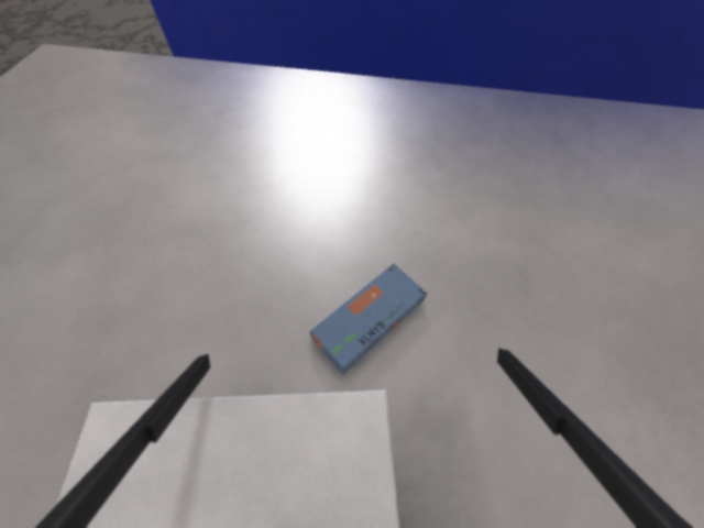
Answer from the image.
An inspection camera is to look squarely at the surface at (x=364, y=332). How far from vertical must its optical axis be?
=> 0°
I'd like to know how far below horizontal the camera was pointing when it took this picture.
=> 59°
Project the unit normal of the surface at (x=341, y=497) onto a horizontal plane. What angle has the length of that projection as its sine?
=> 0°
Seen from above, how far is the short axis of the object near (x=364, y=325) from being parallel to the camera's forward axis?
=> 42°
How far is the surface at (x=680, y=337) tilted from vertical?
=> 90°
